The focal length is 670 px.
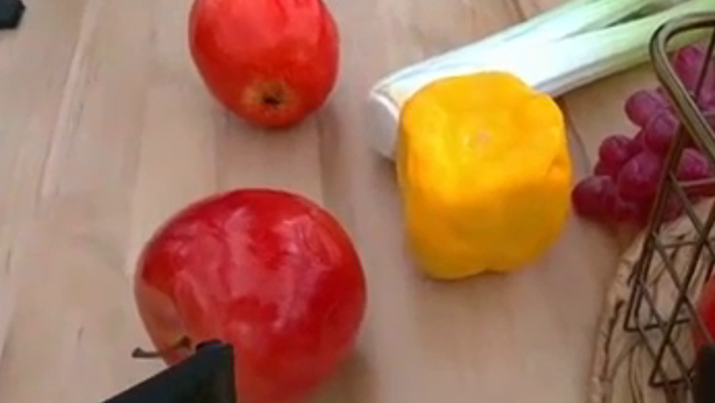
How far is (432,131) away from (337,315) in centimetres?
8.0

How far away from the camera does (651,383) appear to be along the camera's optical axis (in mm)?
243

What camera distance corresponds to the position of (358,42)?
0.415 m

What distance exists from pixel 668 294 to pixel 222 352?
0.759ft

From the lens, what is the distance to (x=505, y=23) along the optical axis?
1.390 ft

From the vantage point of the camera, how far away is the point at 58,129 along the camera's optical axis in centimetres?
37.3

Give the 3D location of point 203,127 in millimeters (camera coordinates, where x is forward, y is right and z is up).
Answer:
(369, -81, 39)

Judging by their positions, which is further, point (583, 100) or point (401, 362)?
point (583, 100)

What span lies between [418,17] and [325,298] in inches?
10.01

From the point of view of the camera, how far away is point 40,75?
405 millimetres

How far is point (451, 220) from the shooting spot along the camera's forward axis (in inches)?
9.85

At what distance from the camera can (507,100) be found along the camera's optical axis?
0.264 meters

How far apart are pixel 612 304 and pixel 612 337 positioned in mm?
17

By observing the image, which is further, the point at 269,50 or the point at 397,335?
the point at 269,50

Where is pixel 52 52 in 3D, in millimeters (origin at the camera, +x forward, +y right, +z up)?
(418, -178, 87)

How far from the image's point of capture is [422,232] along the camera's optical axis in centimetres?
26.2

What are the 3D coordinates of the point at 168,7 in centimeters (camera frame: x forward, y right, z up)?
(44.6, -11.8, 12.2)

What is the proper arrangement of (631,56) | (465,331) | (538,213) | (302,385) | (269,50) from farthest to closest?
(631,56)
(269,50)
(465,331)
(538,213)
(302,385)

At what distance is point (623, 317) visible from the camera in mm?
271

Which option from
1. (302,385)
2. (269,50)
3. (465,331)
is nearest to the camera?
(302,385)

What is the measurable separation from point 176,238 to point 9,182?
16.2 centimetres

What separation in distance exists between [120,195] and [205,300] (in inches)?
5.58
